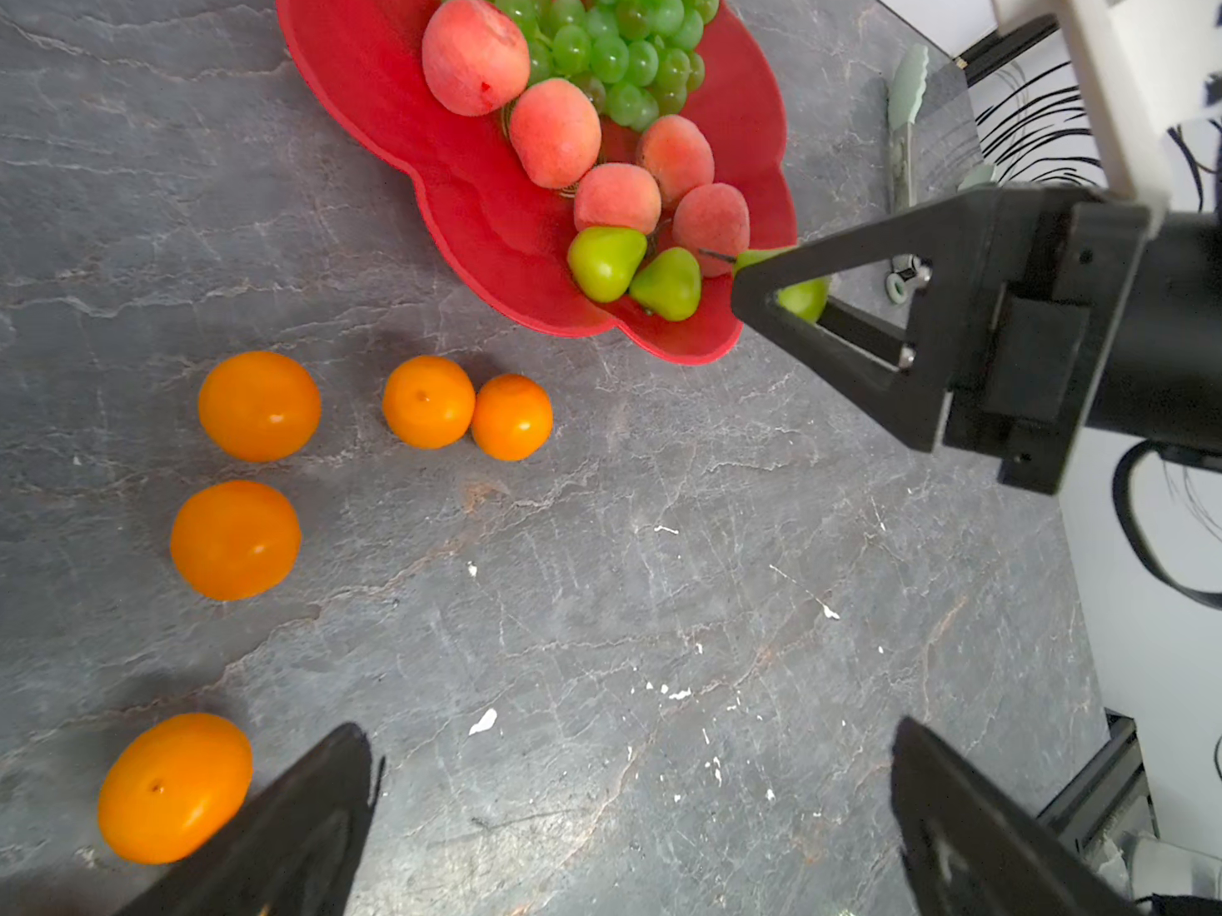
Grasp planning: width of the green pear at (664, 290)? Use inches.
1.2
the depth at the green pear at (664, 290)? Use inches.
9.9
